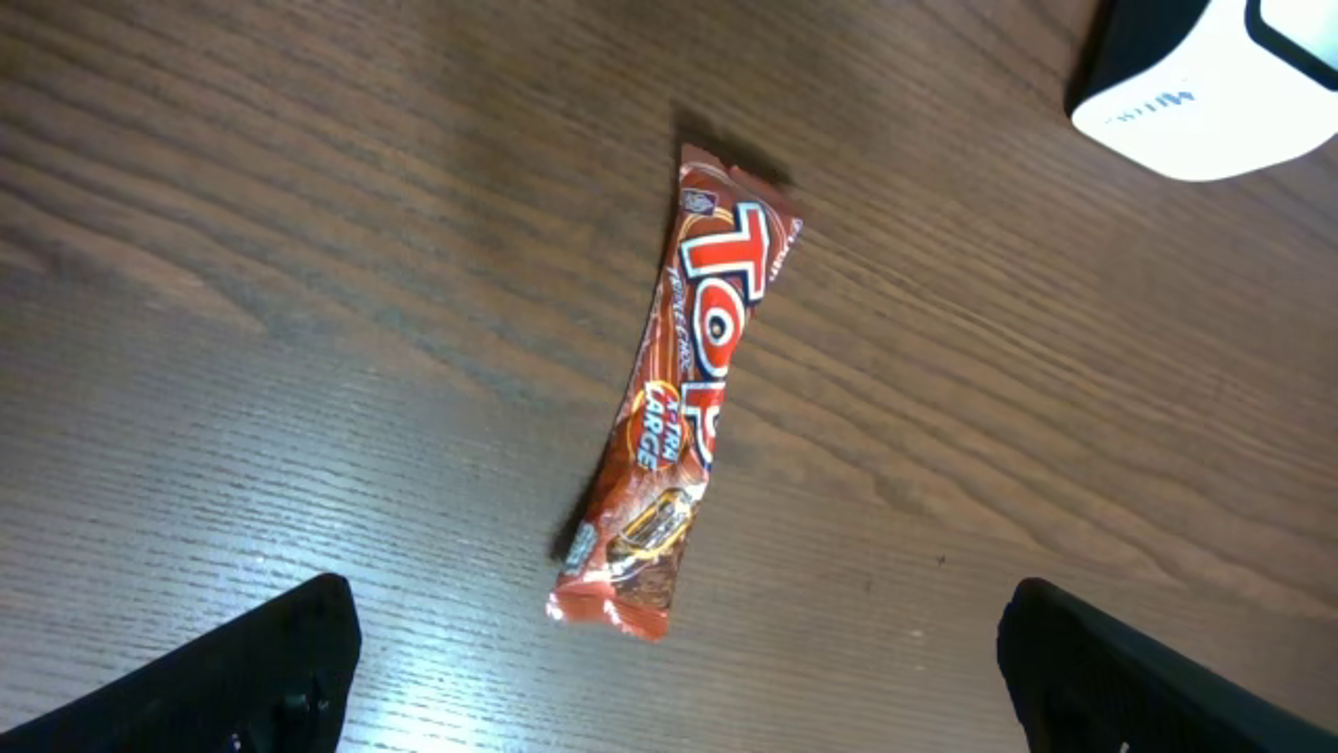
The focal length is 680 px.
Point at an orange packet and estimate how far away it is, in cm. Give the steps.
Location: (736, 226)
Endpoints: (611, 624), (746, 173)
Size in the image = sqrt((746 - 611)^2 + (624 - 173)^2) = 471 px
Real size ≈ 16.9 cm
Distance from the camera = focal length * real size / size in the image = 680 * 16.9 / 471 = 24.4 cm
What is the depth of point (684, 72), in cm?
24.6
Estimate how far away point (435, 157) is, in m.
0.226
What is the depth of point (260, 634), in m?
0.078
